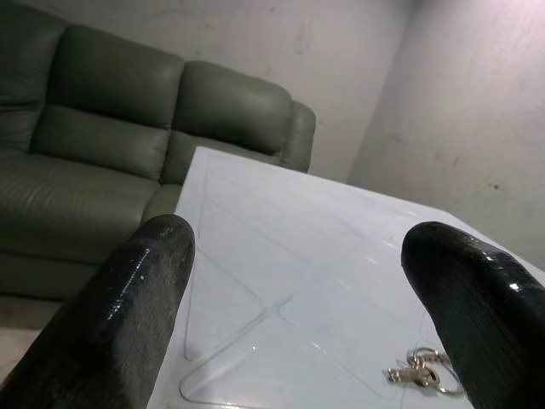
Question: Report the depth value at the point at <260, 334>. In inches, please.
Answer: The distance between the camera and the point at <260, 334> comes out to 9.7 inches.

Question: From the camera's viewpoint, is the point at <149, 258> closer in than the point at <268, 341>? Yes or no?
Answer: Yes

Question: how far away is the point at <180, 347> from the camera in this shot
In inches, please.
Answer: Looking through the camera, the point at <180, 347> is about 8.3 inches away.

